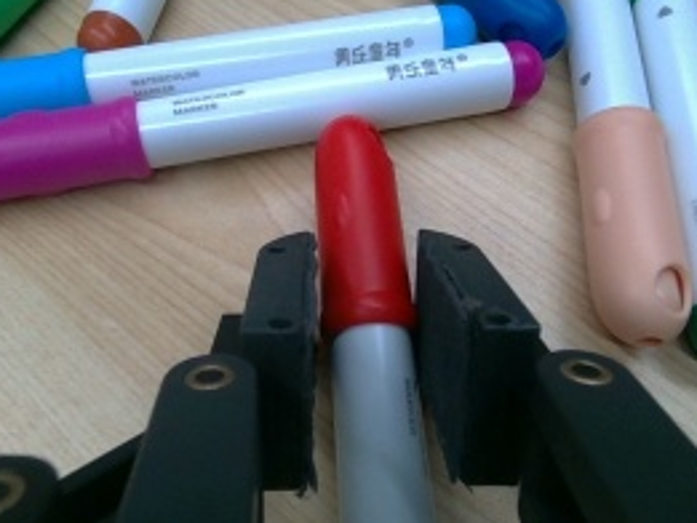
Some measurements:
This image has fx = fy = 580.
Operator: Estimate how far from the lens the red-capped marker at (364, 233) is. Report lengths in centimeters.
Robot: 9.2
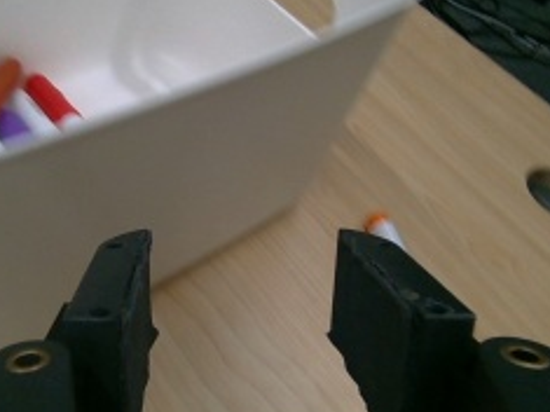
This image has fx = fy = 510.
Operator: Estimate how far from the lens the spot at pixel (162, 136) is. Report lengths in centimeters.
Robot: 15.4
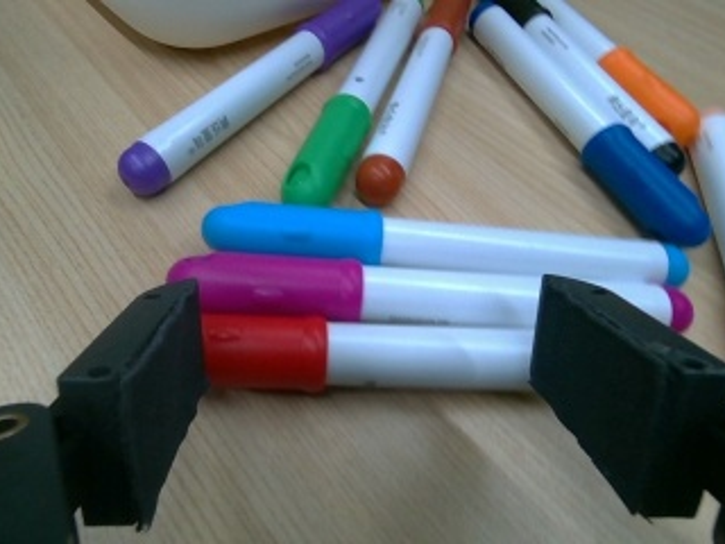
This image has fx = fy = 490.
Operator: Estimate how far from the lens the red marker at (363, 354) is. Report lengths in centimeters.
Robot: 11.5
